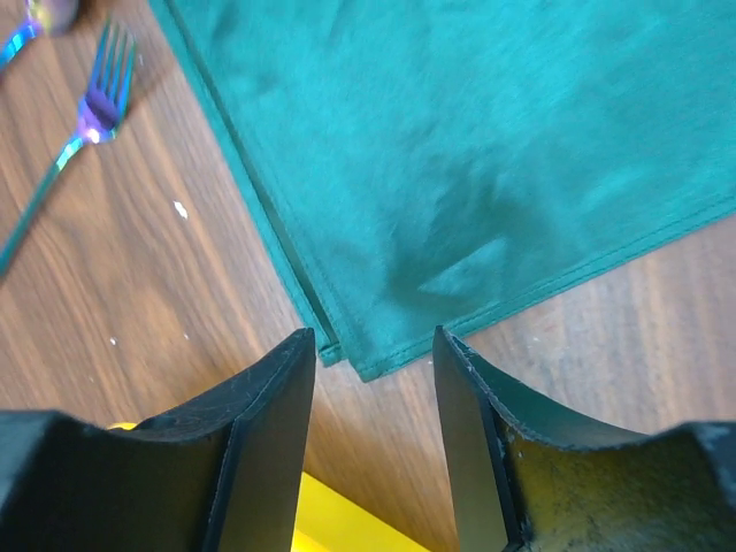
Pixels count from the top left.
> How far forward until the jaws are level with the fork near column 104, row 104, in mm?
Roughly 128 mm
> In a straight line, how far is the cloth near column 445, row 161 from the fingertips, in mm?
Roughly 93 mm
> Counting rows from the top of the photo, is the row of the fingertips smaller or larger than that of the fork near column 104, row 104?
Larger
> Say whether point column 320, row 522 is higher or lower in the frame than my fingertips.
Lower
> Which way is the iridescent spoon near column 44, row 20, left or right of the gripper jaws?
Left
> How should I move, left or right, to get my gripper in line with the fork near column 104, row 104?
Left
